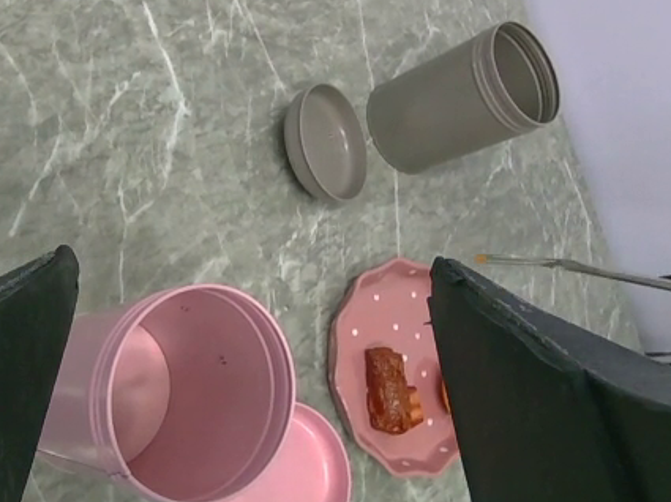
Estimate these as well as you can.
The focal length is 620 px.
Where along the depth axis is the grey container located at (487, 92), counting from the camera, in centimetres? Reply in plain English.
From the lens, the grey container located at (487, 92) is about 53.7 cm away.
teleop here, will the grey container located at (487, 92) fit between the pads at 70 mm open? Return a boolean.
False
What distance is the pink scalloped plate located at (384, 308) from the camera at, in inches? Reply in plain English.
The estimated depth of the pink scalloped plate located at (384, 308) from the camera is 23.0 in.
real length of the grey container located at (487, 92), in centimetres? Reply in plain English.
From one end to the other, the grey container located at (487, 92) is roughly 18.4 cm.
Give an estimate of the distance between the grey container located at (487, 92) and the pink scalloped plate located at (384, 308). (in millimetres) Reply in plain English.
The pink scalloped plate located at (384, 308) lies at a distance from the grey container located at (487, 92) of about 218 mm.
